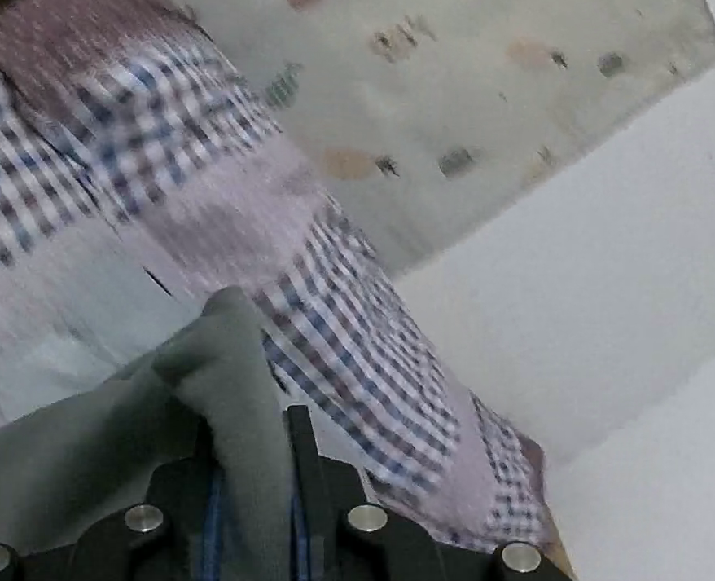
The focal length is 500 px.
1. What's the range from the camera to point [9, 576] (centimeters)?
5.3 centimeters.
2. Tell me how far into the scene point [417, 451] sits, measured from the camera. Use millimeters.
1076 millimeters.
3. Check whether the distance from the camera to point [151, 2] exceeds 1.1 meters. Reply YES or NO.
NO.
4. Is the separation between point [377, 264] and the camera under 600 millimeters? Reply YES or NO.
NO.
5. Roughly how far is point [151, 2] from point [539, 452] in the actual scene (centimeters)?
176.7 centimeters.
